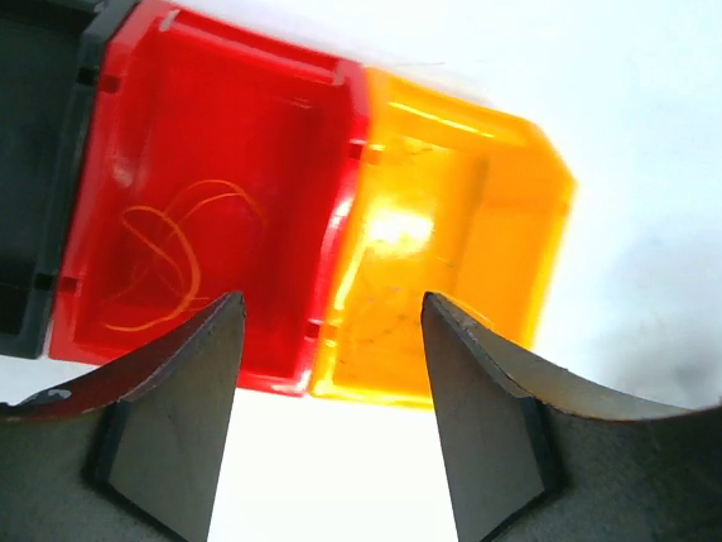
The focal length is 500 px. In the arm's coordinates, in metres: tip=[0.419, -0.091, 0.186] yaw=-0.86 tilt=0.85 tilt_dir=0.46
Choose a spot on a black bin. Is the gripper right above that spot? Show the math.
Black bin: pixel (22, 29)
Going straight down, the gripper lands at: (265, 257)
Offset right in the image ≈ -0.129 m
Offset up in the image ≈ 0.127 m
Image right, in the arm's axes = (cos(yaw), sin(yaw)) = (cos(-0.86), sin(-0.86)) = (0.652, -0.758)
Image up, in the arm's axes = (-sin(yaw), cos(yaw)) = (0.758, 0.652)
Move = offset right × image right + offset up × image up = -0.129 × (0.652, -0.758) + 0.127 × (0.758, 0.652) = (0.012, 0.181) m
Goal = tip + move = (0.419, -0.091) + (0.012, 0.181) = (0.431, 0.090) m
Distance to move = √(0.012² + 0.181²) = 0.181 m
Lined up (within 0.02 m)? 0.181 ≥ 0.02, so no
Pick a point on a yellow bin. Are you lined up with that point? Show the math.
Yellow bin: pixel (462, 206)
Going straight down, the gripper lands at: (265, 257)
Offset right in the image ≈ 0.135 m
Offset up in the image ≈ 0.031 m
Image right, in the arm's axes = (cos(yaw), sin(yaw)) = (cos(-0.86), sin(-0.86)) = (0.652, -0.758)
Image up, in the arm's axes = (-sin(yaw), cos(yaw)) = (0.758, 0.652)
Move = offset right × image right + offset up × image up = 0.135 × (0.652, -0.758) + 0.031 × (0.758, 0.652) = (0.112, -0.082) m
Goal = tip + move = (0.419, -0.091) + (0.112, -0.082) = (0.531, -0.173) m
Distance to move = √(0.112² + (-0.082)²) = 0.139 m
Lined up (within 0.02 m)? 0.139 ≥ 0.02, so no
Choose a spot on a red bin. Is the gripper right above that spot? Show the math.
Red bin: pixel (226, 144)
Going straight down, the gripper lands at: (265, 257)
Offset right in the image ≈ -0.021 m
Offset up in the image ≈ 0.069 m
Image right, in the arm's axes = (cos(yaw), sin(yaw)) = (cos(-0.86), sin(-0.86)) = (0.652, -0.758)
Image up, in the arm's axes = (-sin(yaw), cos(yaw)) = (0.758, 0.652)
Move = offset right × image right + offset up × image up = -0.021 × (0.652, -0.758) + 0.069 × (0.758, 0.652) = (0.039, 0.061) m
Goal = tip + move = (0.419, -0.091) + (0.039, 0.061) = (0.458, -0.030) m
Distance to move = √(0.039² + 0.061²) = 0.072 m
Lined up (within 0.02 m)? 0.072 ≥ 0.02, so no
